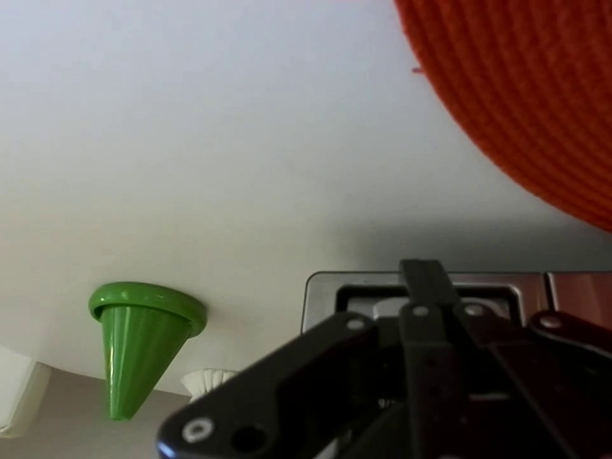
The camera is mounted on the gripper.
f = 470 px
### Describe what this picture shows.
A black gripper reaches over a white surface with a green cone-shaped object, part of a round red-orange woven mat and a silver-framed object on it.

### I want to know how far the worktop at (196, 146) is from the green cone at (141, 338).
about 154 mm

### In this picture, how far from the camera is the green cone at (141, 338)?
about 275 mm

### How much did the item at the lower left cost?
Can't tell from a photo.

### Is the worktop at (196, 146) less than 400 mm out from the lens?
yep

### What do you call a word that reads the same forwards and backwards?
A palindrome.

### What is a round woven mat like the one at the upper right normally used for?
It is normally put under plates or dishes to protect a table.

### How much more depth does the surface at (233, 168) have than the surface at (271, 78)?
about 39 mm

